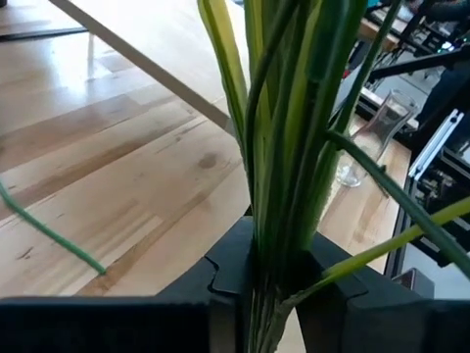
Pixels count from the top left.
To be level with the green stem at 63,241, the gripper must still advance 5.1 in.
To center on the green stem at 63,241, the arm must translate left.
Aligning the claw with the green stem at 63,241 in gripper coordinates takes 6.3 in to the left and 3.2 in down.
